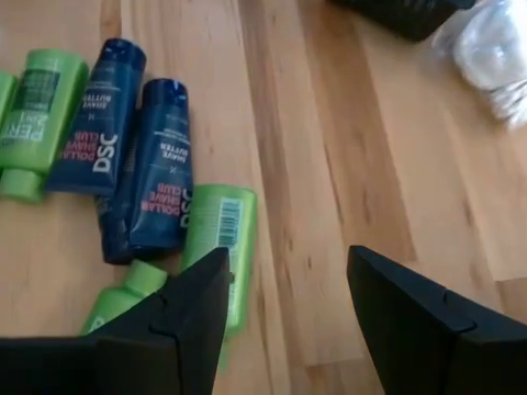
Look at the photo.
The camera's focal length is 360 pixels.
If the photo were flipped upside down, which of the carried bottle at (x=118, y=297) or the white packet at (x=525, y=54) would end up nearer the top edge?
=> The carried bottle.
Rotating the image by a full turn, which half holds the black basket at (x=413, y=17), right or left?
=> Right.
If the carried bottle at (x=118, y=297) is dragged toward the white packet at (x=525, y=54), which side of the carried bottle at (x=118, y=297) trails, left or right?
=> Left.
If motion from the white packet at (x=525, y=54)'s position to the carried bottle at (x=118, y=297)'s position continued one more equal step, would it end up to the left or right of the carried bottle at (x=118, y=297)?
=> Left.
